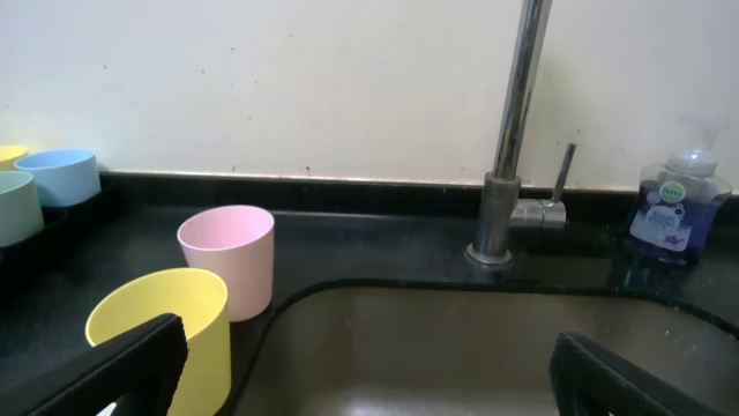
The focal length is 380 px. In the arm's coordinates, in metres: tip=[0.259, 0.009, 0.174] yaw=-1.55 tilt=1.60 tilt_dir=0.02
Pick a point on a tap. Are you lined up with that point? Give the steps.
Tap: at (514, 139)
Going straight down, the gripper lands: below the image
Offset right in the image ≈ 0.138 m
Offset up in the image ≈ 0.293 m
Image right, in the arm's axes = (cos(yaw), sin(yaw)) = (cos(-1.55), sin(-1.55)) = (0.021, -1.000)
Image up, in the arm's axes = (-sin(yaw), cos(yaw)) = (1.000, 0.021)
Move = offset right × image right + offset up × image up = 0.138 × (0.021, -1.000) + 0.293 × (1.000, 0.021) = (0.296, -0.132) m
New position = tip + move = (0.259, 0.009) + (0.296, -0.132) = (0.555, -0.123) m
Distance to move = √(0.296² + (-0.132)²) = 0.324 m
Lined up (within 0.02 m)? 0.324 ≥ 0.02, so no
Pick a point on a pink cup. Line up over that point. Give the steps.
Pink cup: at (229, 260)
Going straight down, the gripper lands: below the image
Offset right in the image ≈ -0.111 m
Offset up in the image ≈ 0.170 m
Image right, in the arm's axes = (cos(yaw), sin(yaw)) = (cos(-1.55), sin(-1.55)) = (0.021, -1.000)
Image up, in the arm's axes = (-sin(yaw), cos(yaw)) = (1.000, 0.021)
Move = offset right × image right + offset up × image up = -0.111 × (0.021, -1.000) + 0.170 × (1.000, 0.021) = (0.168, 0.115) m
New position = tip + move = (0.259, 0.009) + (0.168, 0.115) = (0.427, 0.124) m
Distance to move = √(0.168² + 0.115²) = 0.204 m
Lined up before the move (within 0.02 m)? 0.204 ≥ 0.02, so no
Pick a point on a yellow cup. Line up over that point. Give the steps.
Yellow cup: at (206, 364)
Going straight down, the gripper lands: below the image
Offset right in the image ≈ -0.100 m
Offset up in the image ≈ 0.087 m
Image right, in the arm's axes = (cos(yaw), sin(yaw)) = (cos(-1.55), sin(-1.55)) = (0.021, -1.000)
Image up, in the arm's axes = (-sin(yaw), cos(yaw)) = (1.000, 0.021)
Move = offset right × image right + offset up × image up = -0.100 × (0.021, -1.000) + 0.087 × (1.000, 0.021) = (0.085, 0.102) m
New position = tip + move = (0.259, 0.009) + (0.085, 0.102) = (0.344, 0.111) m
Distance to move = √(0.085² + 0.102²) = 0.133 m
Lined up before the move (within 0.02 m)? 0.133 ≥ 0.02, so no
